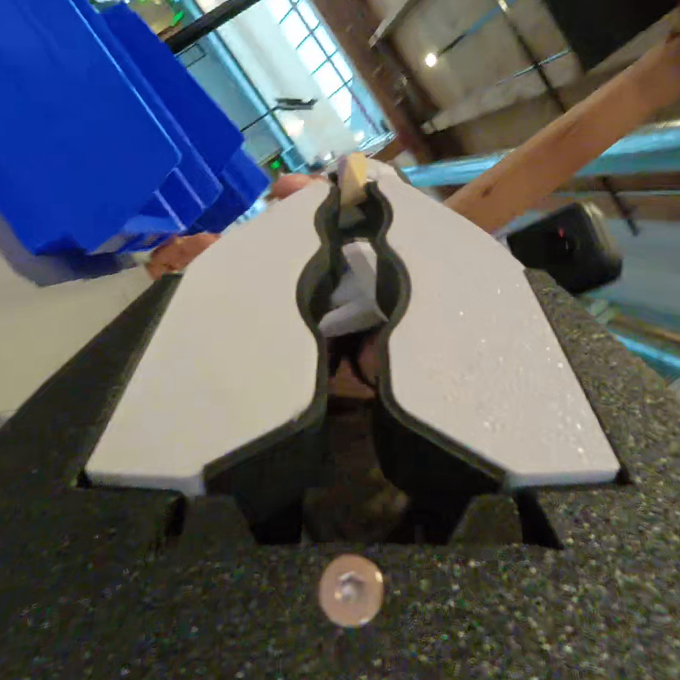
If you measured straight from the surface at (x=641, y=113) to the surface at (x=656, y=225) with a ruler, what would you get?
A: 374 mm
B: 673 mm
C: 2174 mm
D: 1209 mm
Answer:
C
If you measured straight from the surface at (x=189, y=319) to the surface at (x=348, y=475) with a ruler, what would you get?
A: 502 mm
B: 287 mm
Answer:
B
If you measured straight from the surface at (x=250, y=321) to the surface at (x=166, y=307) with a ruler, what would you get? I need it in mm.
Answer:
15 mm
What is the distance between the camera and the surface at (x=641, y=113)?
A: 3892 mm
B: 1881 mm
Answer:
B
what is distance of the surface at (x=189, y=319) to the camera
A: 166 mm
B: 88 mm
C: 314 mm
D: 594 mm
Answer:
B
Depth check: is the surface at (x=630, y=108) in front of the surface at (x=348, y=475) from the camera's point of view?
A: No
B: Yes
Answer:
A
